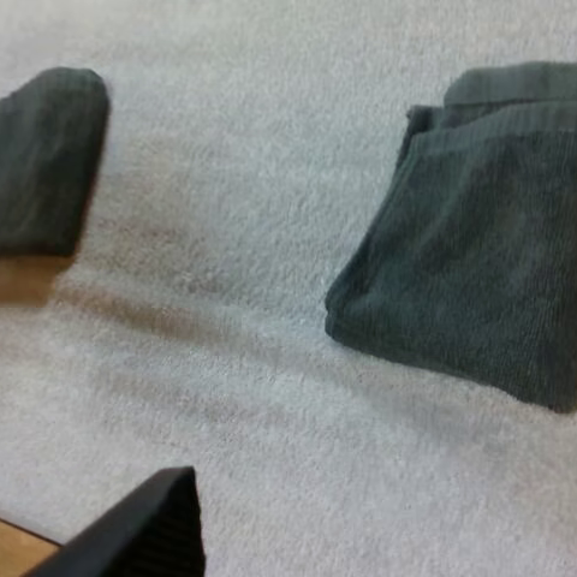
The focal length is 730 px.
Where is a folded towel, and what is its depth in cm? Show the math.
Pixel: (495, 242)
Edges: (445, 371), (540, 61)
Size in the image = √((540 - 445)² + (371 - 61)²) = 324 px
True size ≈ 15.3 cm
Depth = focal length · true size / size in the image = 730 · 15.3 / 324 = 34.5 cm
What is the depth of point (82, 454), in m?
0.451
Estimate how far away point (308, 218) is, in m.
0.422
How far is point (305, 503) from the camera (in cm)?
37.0
